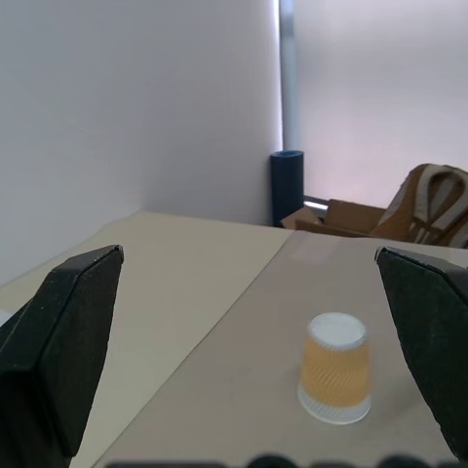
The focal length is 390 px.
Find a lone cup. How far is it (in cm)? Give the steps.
Pixel: (333, 370)
Edges: (334, 312), (334, 423)
Span in the image = 423 - 312 = 111 px
True span ≈ 10.2 cm
Distance = focal length * true span / span in the image = 390 * 10.2 / 111 = 35.8 cm
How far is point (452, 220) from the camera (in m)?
1.002
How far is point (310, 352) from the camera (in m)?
0.360
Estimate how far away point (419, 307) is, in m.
0.083
